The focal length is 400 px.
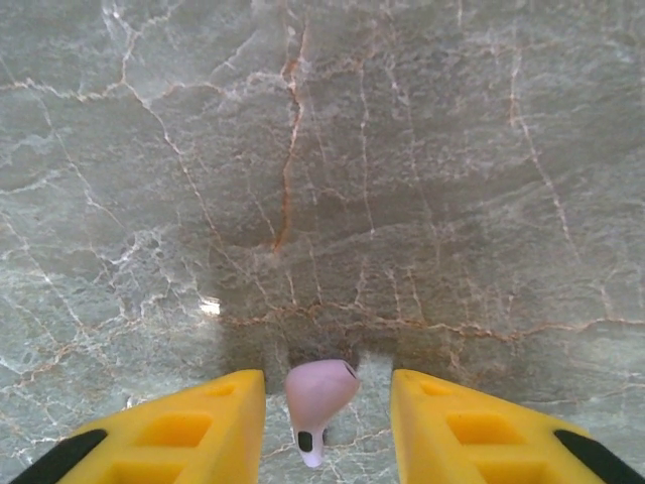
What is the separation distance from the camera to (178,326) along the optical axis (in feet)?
0.305

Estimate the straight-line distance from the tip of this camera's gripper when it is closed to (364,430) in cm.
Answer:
1.7

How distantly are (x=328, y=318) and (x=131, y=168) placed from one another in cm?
5.2

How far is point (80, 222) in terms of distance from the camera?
86 millimetres

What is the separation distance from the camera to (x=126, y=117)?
0.251 ft

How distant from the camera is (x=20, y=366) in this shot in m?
0.103

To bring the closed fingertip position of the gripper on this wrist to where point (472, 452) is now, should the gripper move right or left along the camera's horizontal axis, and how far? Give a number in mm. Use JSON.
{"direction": "right", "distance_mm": 21}

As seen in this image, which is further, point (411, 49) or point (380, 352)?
point (380, 352)

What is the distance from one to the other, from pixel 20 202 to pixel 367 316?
8.0 centimetres

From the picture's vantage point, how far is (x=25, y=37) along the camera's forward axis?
2.88 inches

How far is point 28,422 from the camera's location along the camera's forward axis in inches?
4.34

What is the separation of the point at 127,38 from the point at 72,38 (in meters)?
0.011

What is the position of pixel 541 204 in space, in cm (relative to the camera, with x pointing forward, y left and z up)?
(7.4, -4.1, 0.7)

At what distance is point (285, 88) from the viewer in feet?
0.235

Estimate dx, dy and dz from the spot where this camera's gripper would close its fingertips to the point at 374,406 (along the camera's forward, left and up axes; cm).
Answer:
(0.2, -1.1, -0.6)

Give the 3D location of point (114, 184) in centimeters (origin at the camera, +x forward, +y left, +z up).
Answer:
(8.2, 4.4, 1.1)

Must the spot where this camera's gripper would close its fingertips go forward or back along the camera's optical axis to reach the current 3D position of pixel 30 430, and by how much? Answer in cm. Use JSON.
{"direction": "forward", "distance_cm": 1.8}

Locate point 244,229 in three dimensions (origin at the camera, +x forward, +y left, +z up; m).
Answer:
(0.082, 0.017, 0.002)

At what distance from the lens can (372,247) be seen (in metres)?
0.081

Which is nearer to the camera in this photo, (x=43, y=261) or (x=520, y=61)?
(x=520, y=61)

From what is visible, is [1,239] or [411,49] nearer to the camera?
[411,49]

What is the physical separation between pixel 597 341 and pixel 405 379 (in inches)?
1.65

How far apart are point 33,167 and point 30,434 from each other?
3.16 inches

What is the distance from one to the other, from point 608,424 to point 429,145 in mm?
78

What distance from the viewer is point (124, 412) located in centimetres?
6.9
